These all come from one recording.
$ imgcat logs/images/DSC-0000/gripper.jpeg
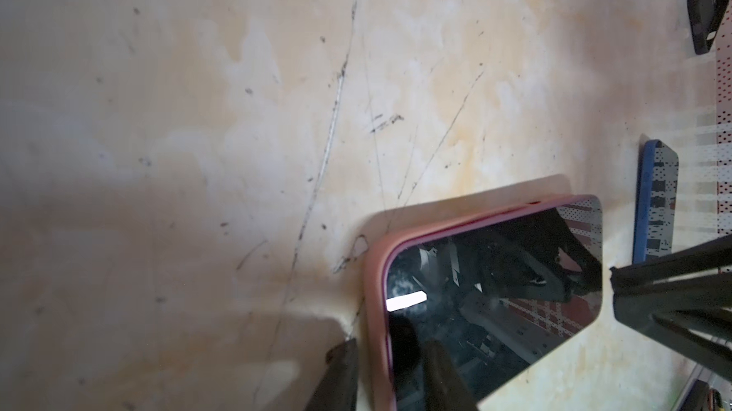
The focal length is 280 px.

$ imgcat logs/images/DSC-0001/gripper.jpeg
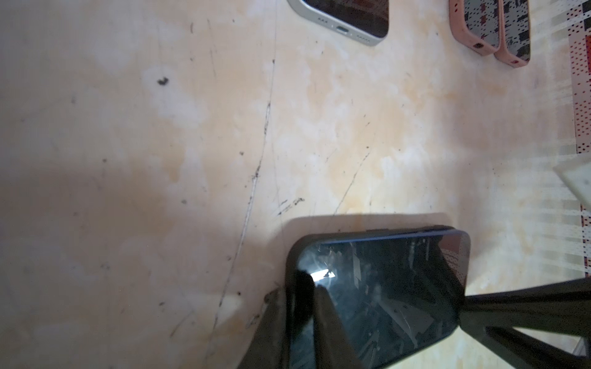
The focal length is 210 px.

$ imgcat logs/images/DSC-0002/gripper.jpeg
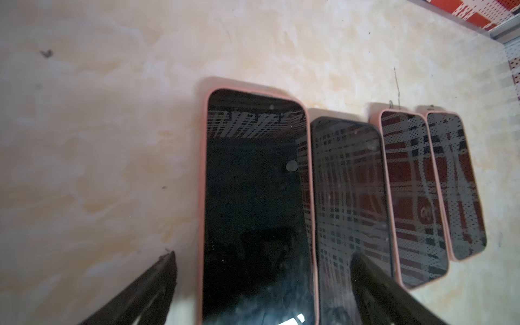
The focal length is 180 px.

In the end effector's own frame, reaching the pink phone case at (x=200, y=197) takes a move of 4 centimeters to the left, 2 centimeters up and 3 centimeters forward.
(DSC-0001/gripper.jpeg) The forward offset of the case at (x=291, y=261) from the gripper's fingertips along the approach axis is 1 centimeter.
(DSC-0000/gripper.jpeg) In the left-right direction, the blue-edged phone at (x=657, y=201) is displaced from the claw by 24 centimeters to the right.
